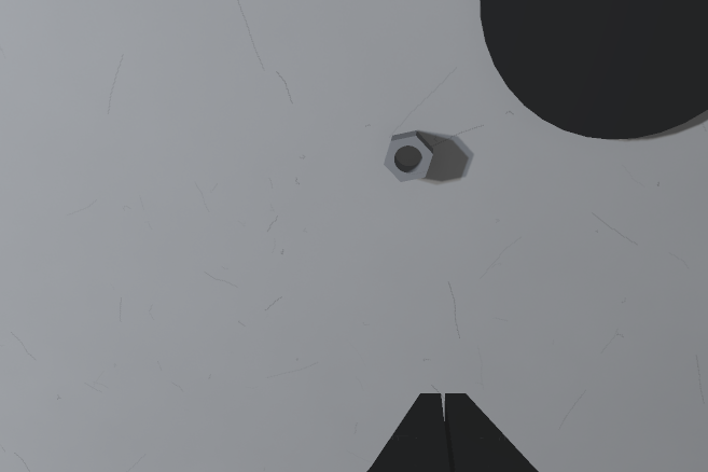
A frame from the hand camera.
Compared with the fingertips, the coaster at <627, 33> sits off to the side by 6.5 cm to the right.
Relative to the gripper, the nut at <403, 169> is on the left.
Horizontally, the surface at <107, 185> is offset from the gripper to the left.
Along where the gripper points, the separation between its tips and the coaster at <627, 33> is 9.1 cm.
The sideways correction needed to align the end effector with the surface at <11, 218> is 17.1 cm to the left.
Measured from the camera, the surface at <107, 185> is 23.8 cm away.
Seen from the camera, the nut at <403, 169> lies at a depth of 22.4 cm.
